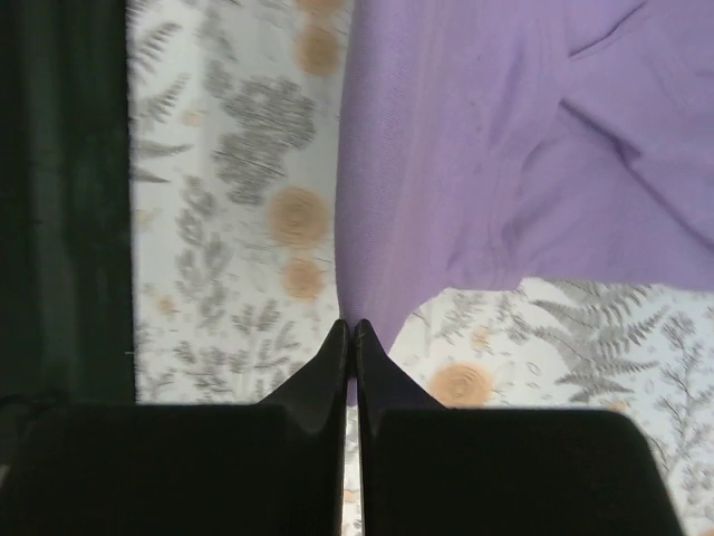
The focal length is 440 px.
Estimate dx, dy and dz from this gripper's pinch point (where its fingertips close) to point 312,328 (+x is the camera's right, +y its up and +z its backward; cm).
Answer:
(-3.0, -2.0, -16.2)

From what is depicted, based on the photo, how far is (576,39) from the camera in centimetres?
26.5

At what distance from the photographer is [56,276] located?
298mm

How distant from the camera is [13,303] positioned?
0.301 metres

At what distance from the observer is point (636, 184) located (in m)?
0.286

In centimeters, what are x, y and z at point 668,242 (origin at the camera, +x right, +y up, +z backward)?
(21.0, 2.0, -29.3)

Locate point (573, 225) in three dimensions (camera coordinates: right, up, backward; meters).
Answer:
(0.144, 0.032, -0.290)

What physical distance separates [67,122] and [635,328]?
0.415 m

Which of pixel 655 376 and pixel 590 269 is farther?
pixel 655 376

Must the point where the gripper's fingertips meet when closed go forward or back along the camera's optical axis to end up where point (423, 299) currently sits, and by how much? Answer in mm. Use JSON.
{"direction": "forward", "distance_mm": 153}

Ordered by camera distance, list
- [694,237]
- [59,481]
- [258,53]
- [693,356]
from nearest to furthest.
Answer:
[59,481]
[258,53]
[694,237]
[693,356]

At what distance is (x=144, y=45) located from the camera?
27.0cm

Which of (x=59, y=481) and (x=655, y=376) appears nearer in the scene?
(x=59, y=481)

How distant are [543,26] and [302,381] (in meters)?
0.271

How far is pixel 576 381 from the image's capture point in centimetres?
32.5

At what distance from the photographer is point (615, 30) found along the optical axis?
265mm

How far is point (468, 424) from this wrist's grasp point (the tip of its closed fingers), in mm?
117

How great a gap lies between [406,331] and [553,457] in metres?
0.284

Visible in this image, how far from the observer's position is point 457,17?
0.804 feet

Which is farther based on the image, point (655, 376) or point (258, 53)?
point (655, 376)

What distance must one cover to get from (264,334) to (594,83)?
0.885 ft

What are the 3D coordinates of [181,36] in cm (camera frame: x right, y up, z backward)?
(-10.9, 14.7, -26.9)

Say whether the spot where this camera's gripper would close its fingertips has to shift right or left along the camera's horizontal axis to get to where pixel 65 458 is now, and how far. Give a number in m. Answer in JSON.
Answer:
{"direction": "left", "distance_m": 0.020}

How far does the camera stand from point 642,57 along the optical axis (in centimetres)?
26.8

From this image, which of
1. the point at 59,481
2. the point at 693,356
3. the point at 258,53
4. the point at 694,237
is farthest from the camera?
the point at 693,356

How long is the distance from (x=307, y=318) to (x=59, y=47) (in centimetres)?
23.2

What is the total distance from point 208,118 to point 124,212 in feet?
0.277
